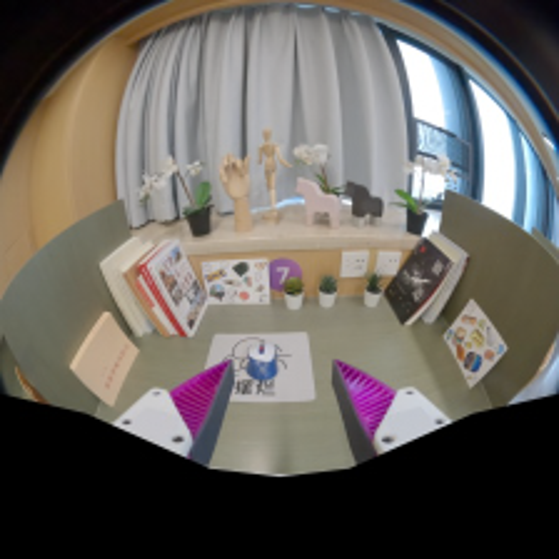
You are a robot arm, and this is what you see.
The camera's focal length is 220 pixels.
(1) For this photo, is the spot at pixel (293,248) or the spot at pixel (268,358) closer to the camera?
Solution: The spot at pixel (268,358), it seems.
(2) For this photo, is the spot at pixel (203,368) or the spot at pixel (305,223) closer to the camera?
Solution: The spot at pixel (203,368), it seems.
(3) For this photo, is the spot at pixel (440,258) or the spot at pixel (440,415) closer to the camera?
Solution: The spot at pixel (440,415), it seems.
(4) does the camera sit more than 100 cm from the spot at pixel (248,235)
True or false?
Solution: false
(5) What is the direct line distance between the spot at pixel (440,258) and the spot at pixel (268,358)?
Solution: Approximately 53.6 cm.
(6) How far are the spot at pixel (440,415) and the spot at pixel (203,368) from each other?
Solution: Estimated: 52.2 cm.
